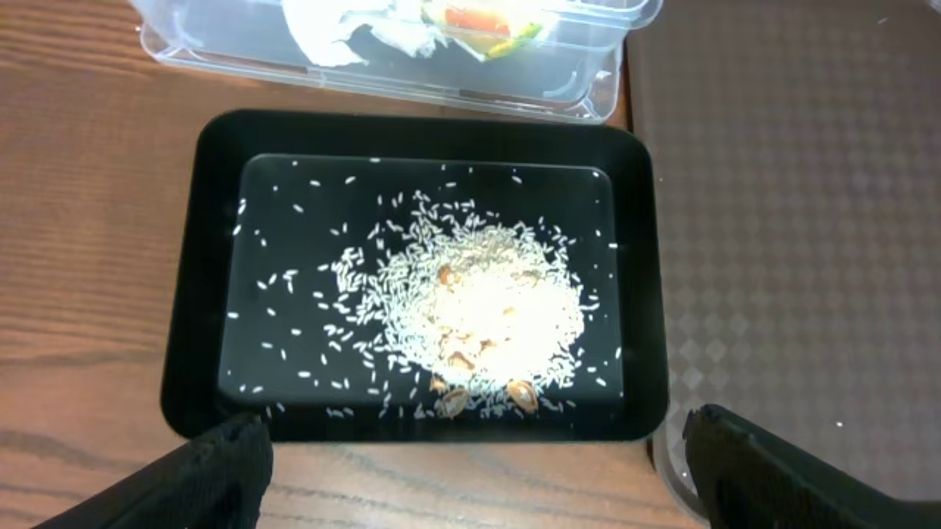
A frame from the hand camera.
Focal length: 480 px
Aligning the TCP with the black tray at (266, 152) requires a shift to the left.
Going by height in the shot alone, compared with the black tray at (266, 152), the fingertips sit lower.
